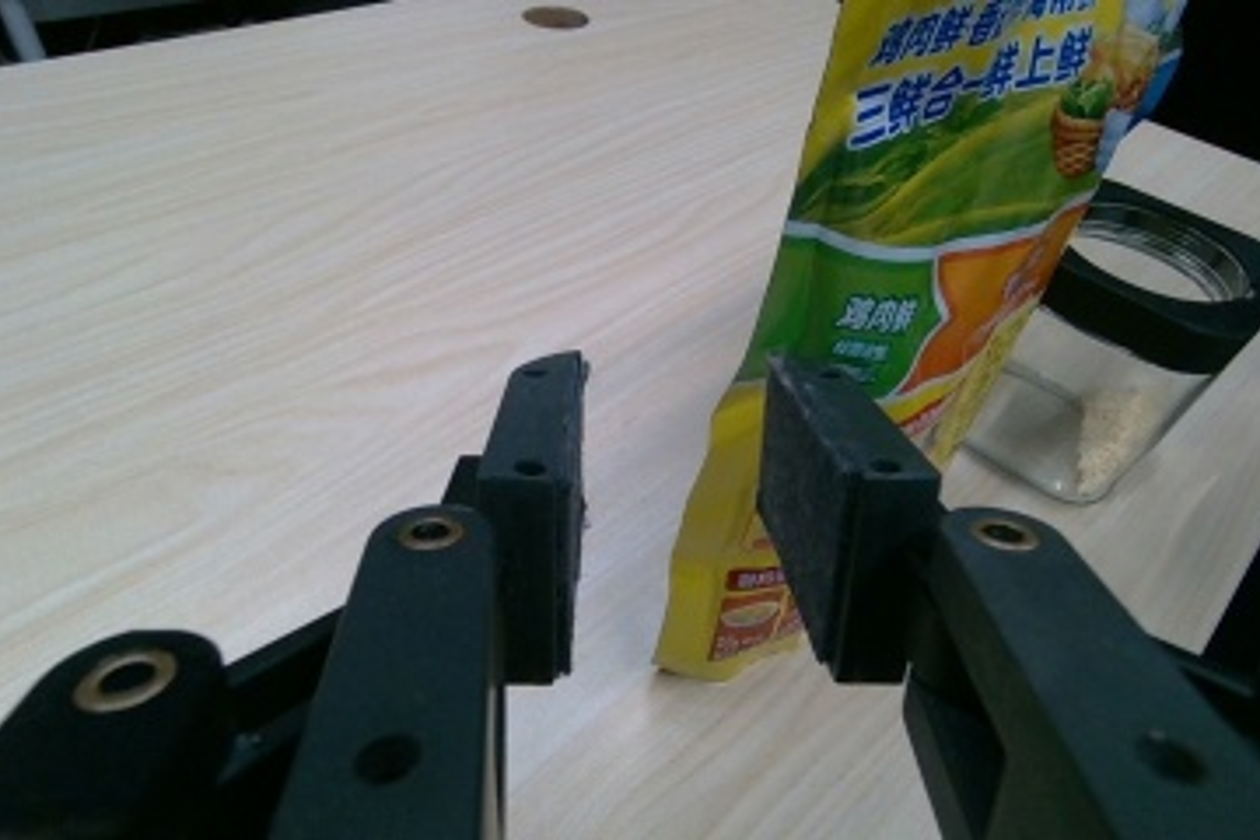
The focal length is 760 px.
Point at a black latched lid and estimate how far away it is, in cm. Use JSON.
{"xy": [1188, 337], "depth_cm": 20.9}
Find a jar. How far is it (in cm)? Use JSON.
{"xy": [1146, 320], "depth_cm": 21.3}
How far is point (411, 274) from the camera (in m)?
0.324
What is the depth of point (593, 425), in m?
0.274
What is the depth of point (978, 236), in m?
0.136
